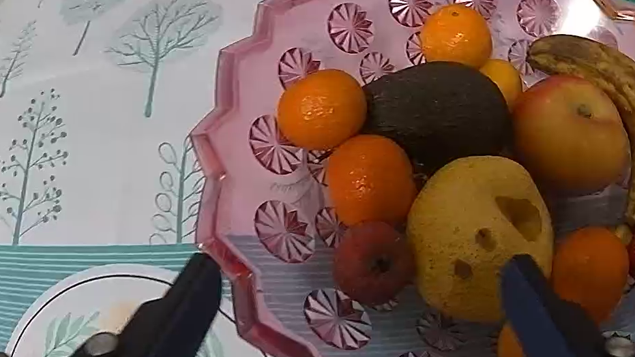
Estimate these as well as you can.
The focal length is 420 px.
Q1. Sweeping a ruler's edge top-to-bottom across the picture, which object does it meet first, the yellow pear or the avocado?
A1. The avocado.

Q2. Moving from the yellow pear to the small dark red fruit at (374,265), does the horizontal pixel coordinate increase?
A2. No.

Q3. Is it accurate to tell a viewer of this photo that the small dark red fruit at (374,265) sits on the right side of the yellow pear?
A3. No.

Q4. On a centred gripper, which side is a bumper pad against the avocado least needed, right or left?
A4. Left.

